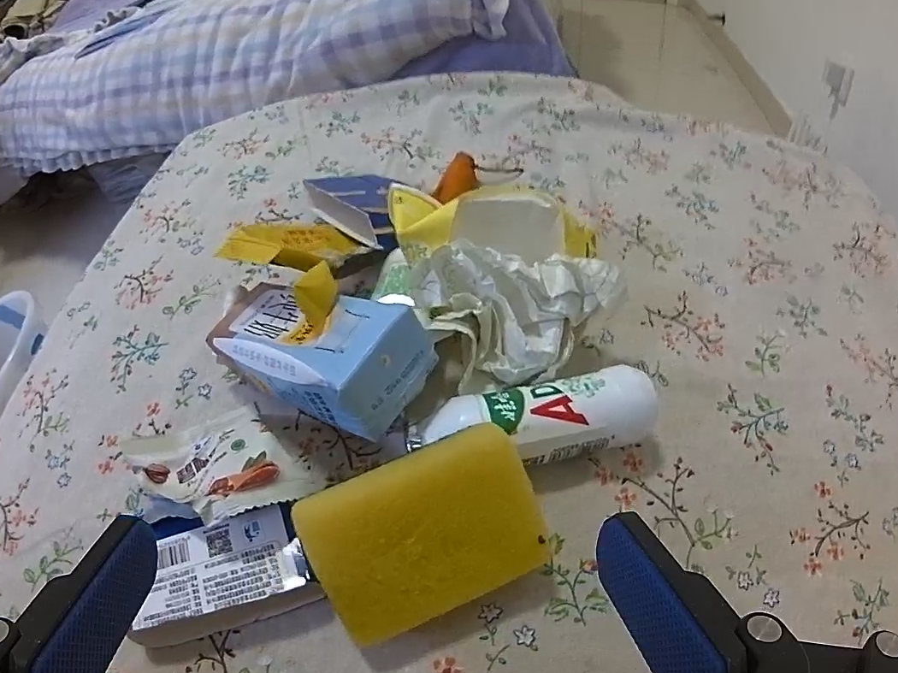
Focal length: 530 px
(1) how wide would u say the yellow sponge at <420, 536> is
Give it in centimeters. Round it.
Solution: 9 cm
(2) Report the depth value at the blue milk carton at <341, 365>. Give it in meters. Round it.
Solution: 0.21 m
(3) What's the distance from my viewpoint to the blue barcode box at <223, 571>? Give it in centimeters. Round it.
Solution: 20 cm
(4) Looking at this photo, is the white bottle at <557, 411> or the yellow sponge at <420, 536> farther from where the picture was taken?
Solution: the white bottle
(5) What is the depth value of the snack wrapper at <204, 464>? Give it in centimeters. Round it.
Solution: 24 cm
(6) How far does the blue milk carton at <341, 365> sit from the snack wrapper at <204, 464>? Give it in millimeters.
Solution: 92 mm
